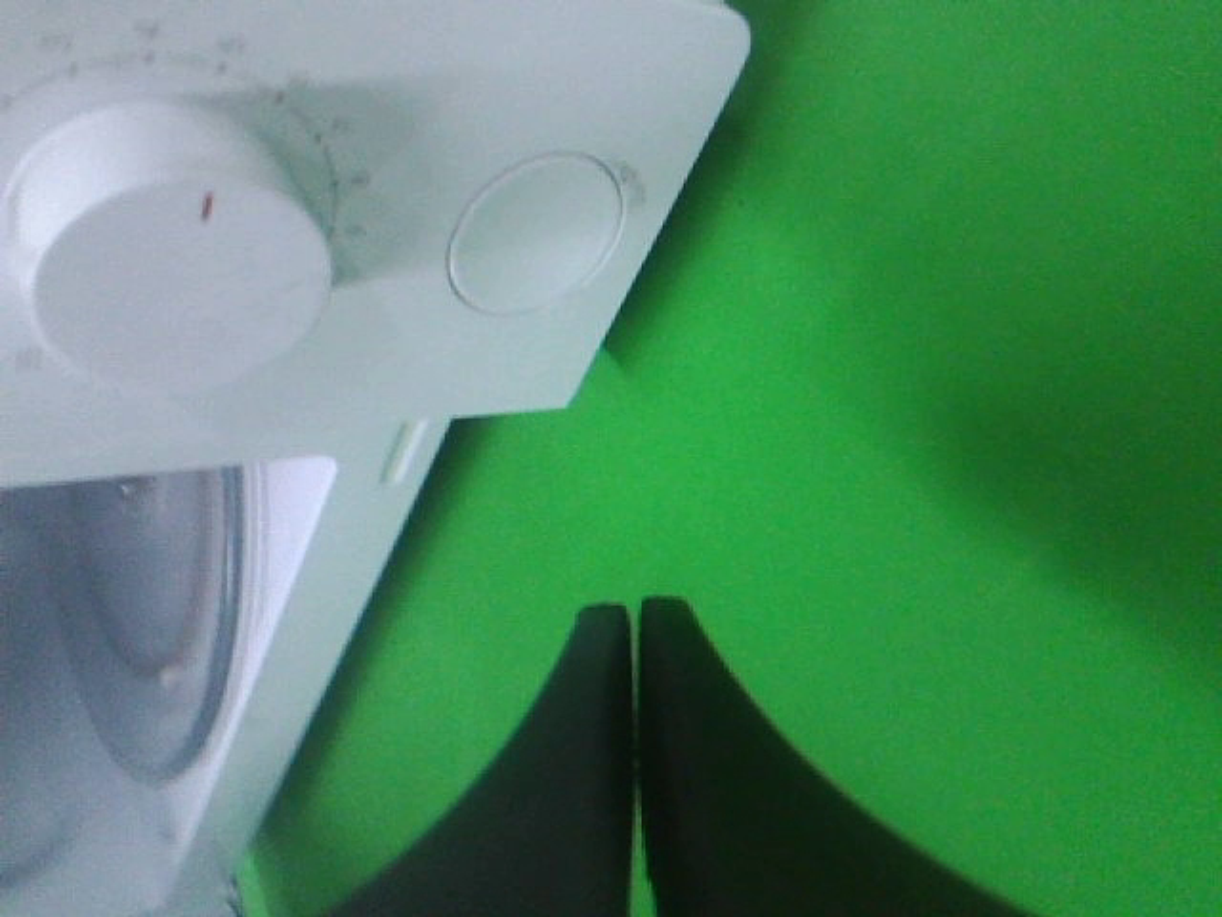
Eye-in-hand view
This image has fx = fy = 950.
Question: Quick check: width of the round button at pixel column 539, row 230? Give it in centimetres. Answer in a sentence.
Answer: Width-wise, the round button at pixel column 539, row 230 comes in at 3.3 cm.

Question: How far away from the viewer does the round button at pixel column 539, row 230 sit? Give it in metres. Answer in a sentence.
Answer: The distance from the camera to the round button at pixel column 539, row 230 is 0.168 m.

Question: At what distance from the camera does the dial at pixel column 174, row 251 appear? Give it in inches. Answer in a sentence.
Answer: The distance from the camera to the dial at pixel column 174, row 251 is 4.7 in.

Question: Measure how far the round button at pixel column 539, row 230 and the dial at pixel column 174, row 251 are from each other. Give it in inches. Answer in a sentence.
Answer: The segment joining the round button at pixel column 539, row 230 and the dial at pixel column 174, row 251 has a length of 2.6 in.

